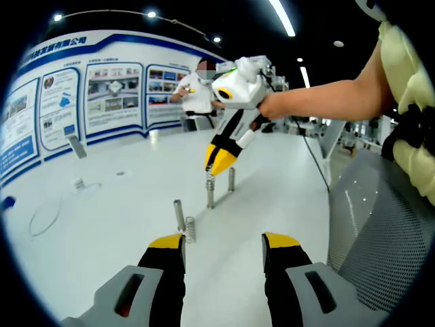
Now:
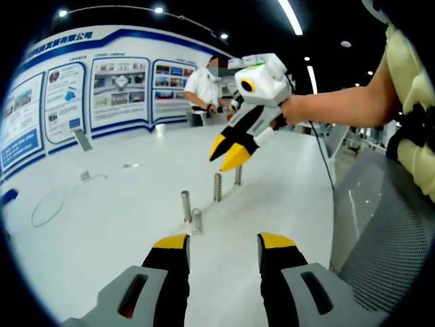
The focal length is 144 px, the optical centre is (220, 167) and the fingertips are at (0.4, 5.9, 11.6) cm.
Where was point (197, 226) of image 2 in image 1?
[191, 235]
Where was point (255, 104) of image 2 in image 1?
[236, 108]
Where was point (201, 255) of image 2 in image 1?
[196, 263]
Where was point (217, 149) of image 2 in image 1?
[210, 158]
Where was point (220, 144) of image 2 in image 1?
[211, 151]
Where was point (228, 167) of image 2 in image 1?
[218, 172]
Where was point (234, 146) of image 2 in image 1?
[220, 152]
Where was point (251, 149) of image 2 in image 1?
[235, 152]
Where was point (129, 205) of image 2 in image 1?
[124, 213]
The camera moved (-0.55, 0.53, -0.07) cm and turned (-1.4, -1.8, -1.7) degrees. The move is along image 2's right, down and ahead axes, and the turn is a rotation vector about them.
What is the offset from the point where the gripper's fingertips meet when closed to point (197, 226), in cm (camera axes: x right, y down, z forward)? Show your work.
In image 1: (191, 235)
Lens distortion: small
Without the rotation = (191, 235) rotated by (1.4, 1.8, 1.7) degrees = (194, 230)
Disparity in y = 230 - 226 = 4 px, too small to triangulate
Depth ≈ 21.6 cm
Right of the camera ≈ -3.8 cm
Down from the camera ≈ 9.6 cm
From the fingertips = (right, down, depth) - fingertips = (-3.8, 9.6, 21.6) - (0.4, 5.9, 11.6) = (-4.2, 3.7, 10.0) cm
Between the fingers? no
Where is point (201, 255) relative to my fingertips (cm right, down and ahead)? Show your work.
In image 1: (196, 263)
Lens distortion: too large to triangulate
Depth ≈ 16.7 cm
Right of the camera ≈ -2.6 cm
Down from the camera ≈ 11.9 cm
From the fingertips = (right, down, depth) - fingertips = (-2.6, 11.9, 16.7) - (0.4, 5.9, 11.6) = (-3.0, 6.0, 5.1) cm
Between the fingers? no
